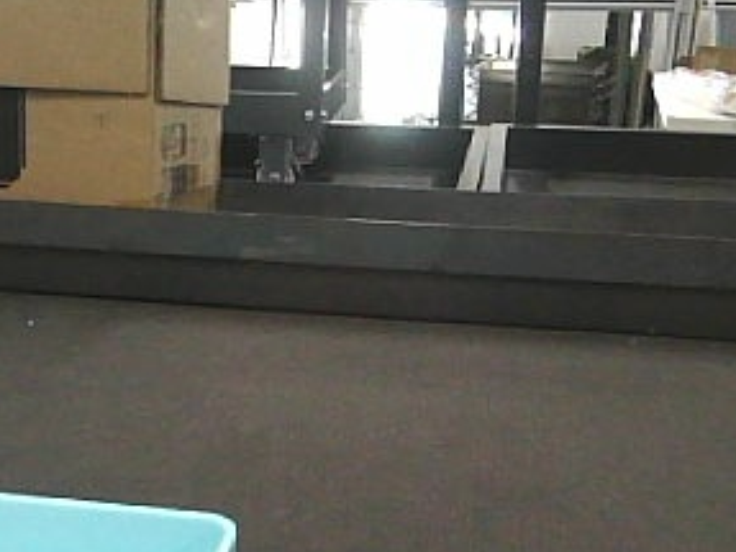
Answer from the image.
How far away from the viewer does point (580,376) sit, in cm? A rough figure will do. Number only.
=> 88
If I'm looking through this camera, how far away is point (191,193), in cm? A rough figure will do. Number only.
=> 112
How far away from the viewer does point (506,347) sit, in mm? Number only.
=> 930
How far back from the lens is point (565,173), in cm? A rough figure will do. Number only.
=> 184
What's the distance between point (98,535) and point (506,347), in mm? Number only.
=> 508
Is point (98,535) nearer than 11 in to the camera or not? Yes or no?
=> No
